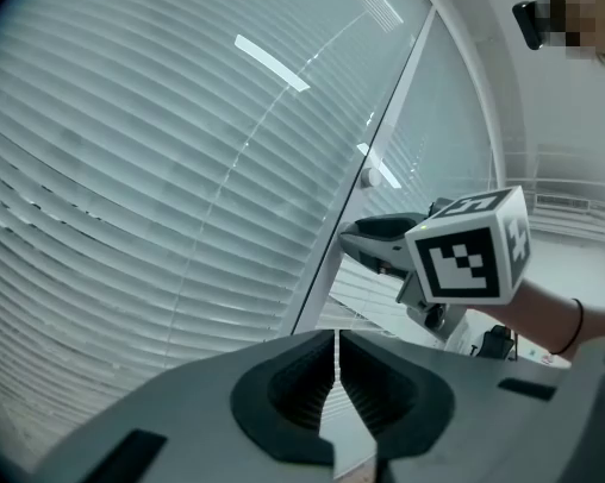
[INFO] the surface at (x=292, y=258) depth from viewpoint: 260 millimeters
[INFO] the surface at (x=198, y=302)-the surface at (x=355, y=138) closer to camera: The surface at (x=198, y=302)
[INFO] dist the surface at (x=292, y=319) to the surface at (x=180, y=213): 201 millimeters
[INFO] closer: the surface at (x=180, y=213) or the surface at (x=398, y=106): The surface at (x=180, y=213)
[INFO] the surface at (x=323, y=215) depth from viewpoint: 271 millimeters
